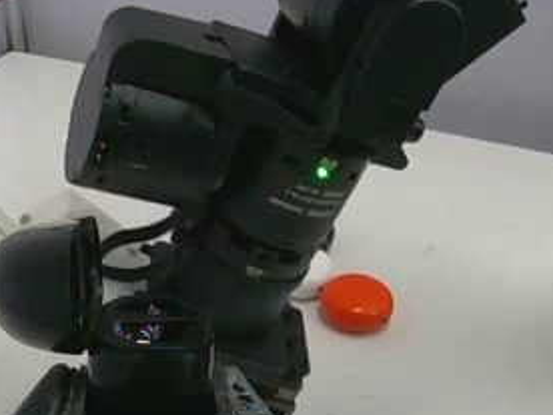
Operator: What's farther from the viewpoint: pixel (33,175) or the lid near (45,287)?
Robot: pixel (33,175)
Operator: Work out how far the black charging case near (151,375) is from pixel (523,347). Use inches.
Robot: approximately 18.5 inches
Operator: Pixel (261,61) vs the black charging case near (151,375), which is nearer the lens?
Robot: the black charging case near (151,375)
Operator: distance from camera to pixel (523,347), in inches?
Robot: approximately 21.4 inches
Operator: At what distance from the camera does pixel (201,167) appear, in inches?
Robot: approximately 12.0 inches
Operator: Do you think pixel (219,185) or pixel (423,277) is closer to the camera?
Robot: pixel (219,185)
Operator: How far is pixel (261,61) to the lid near (45,287), in inches?
Robot: approximately 7.9 inches
